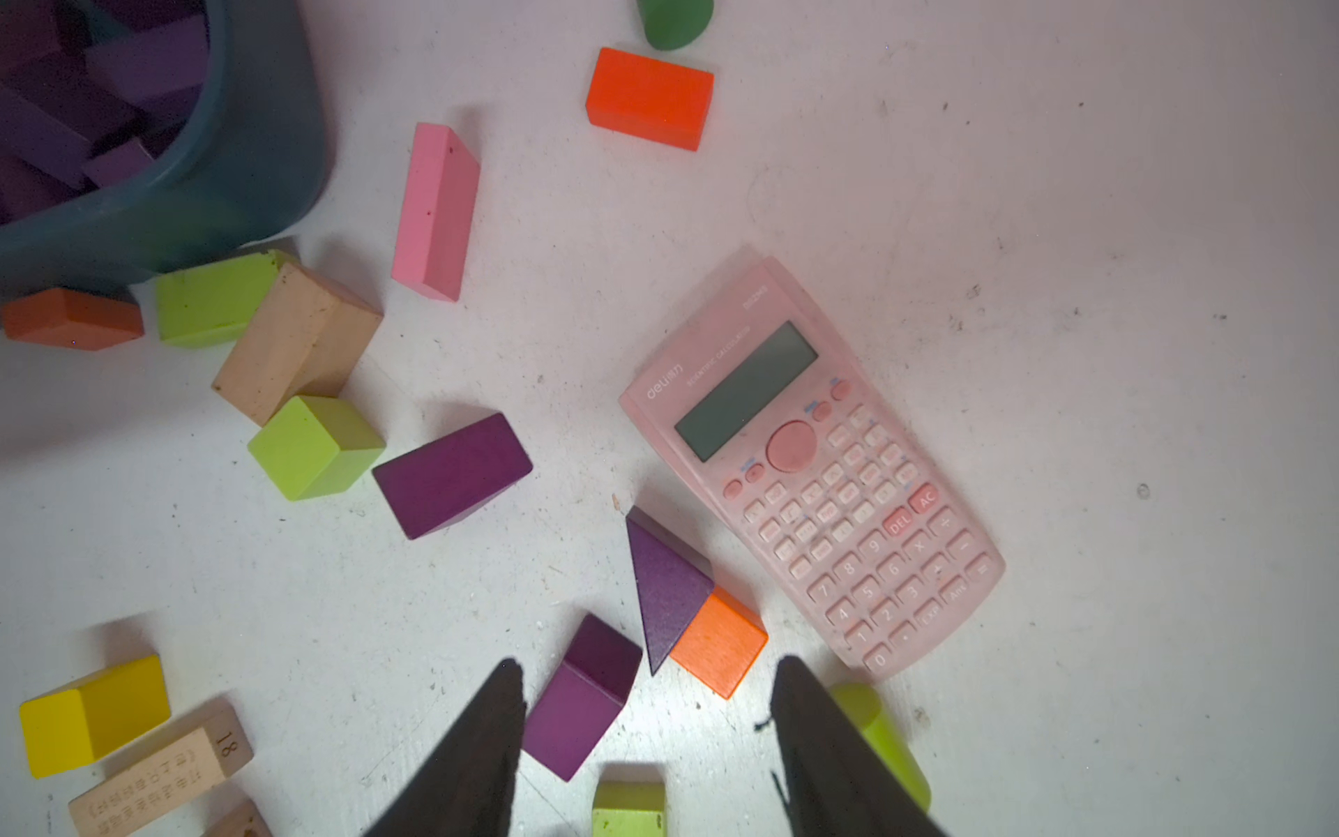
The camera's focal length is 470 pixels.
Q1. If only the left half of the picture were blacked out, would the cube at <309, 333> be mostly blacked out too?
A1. yes

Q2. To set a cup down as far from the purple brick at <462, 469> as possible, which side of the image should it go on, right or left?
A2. right

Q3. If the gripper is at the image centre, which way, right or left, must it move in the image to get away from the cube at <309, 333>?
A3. right

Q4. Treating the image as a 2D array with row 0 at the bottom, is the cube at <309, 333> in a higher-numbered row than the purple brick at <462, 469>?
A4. yes

